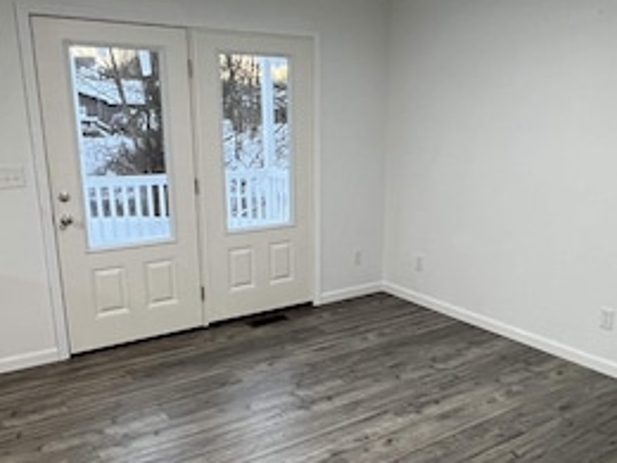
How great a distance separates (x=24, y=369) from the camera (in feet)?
12.1

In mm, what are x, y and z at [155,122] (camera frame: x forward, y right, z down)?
(3956, -975, -694)

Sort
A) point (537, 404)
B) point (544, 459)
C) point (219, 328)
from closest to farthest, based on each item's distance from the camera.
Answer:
point (544, 459) → point (537, 404) → point (219, 328)

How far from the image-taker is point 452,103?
434cm

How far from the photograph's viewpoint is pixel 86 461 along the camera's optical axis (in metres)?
2.70

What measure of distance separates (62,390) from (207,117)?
6.42 ft

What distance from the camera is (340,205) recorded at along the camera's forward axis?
16.0ft

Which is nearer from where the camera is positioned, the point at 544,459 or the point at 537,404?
the point at 544,459

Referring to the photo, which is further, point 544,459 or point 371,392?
point 371,392

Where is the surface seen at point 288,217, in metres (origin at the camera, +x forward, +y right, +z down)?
(4.62, -0.13, -0.09)

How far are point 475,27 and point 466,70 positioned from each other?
0.28 m

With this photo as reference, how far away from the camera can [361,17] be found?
4.68 metres

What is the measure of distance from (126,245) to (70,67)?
1131 millimetres

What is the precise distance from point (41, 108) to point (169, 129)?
2.52ft

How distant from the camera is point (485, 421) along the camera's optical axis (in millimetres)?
2948

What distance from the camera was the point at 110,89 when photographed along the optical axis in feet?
12.4

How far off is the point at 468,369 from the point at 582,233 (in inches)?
43.1

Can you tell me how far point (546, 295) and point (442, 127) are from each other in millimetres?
1485

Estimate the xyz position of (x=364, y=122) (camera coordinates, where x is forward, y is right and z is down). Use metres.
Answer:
(4.86, 0.48, -0.87)

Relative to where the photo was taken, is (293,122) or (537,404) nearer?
(537,404)

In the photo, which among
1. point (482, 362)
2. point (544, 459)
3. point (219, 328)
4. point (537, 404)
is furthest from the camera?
point (219, 328)

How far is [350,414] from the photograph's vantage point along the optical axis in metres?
3.06

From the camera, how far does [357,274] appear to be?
16.6 ft
